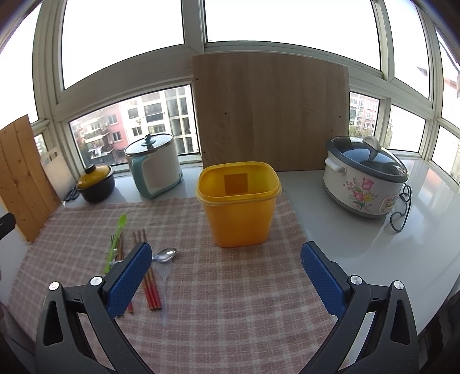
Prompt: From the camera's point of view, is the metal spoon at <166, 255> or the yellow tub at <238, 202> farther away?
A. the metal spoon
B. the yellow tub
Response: A.

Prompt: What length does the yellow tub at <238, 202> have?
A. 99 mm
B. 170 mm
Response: B.

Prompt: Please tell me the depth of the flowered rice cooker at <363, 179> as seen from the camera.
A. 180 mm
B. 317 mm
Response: B.

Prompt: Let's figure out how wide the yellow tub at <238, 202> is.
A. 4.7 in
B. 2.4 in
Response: A.

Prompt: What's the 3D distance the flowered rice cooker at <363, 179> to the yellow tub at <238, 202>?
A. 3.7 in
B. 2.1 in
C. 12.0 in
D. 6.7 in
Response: C.

